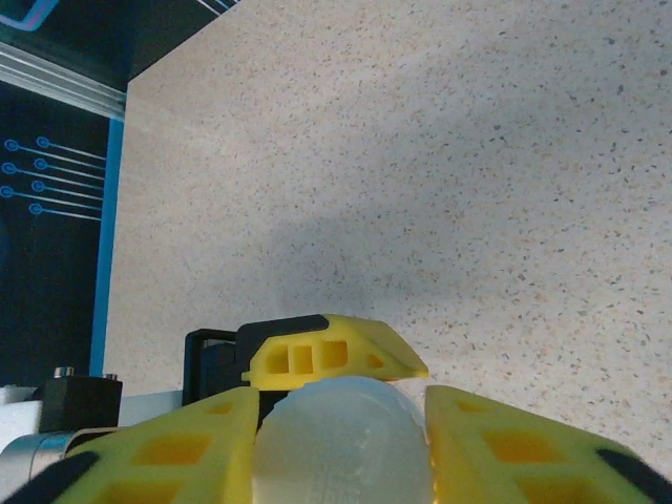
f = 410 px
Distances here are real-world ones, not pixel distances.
the spot at (497, 250) to the spot at (117, 26) straight line: 58.9 cm
the spot at (523, 179) distance from viewpoint: 27.1 cm
which nearer the spot at (44, 84) or the spot at (321, 119): the spot at (321, 119)
the spot at (117, 26) vs the spot at (497, 250) nearer camera: the spot at (497, 250)
